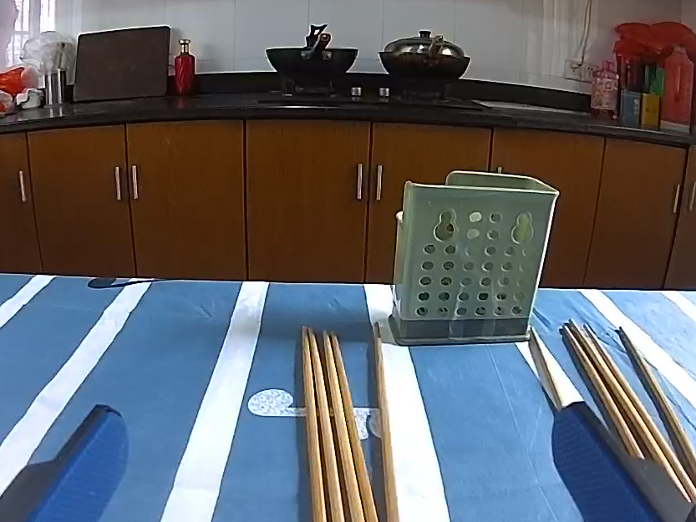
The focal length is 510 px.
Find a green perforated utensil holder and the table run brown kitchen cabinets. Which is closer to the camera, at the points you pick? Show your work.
Green perforated utensil holder: at (475, 263), depth ≈ 42.1 cm
Table run brown kitchen cabinets: at (303, 200), depth ≈ 154.6 cm
Compare the depths: 42.1 < 154.6
Answer: green perforated utensil holder
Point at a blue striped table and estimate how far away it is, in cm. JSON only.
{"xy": [27, 392], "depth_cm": 33.5}
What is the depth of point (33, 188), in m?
1.477
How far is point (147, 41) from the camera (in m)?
1.803
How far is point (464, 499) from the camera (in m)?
0.271
